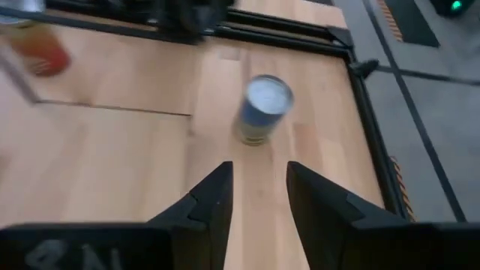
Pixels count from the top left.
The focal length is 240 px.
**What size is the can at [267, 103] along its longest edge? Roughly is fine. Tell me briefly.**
around 11 centimetres

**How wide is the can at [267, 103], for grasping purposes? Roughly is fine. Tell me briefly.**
Roughly 6 centimetres.

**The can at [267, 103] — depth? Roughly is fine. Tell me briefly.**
It's about 33 centimetres away.

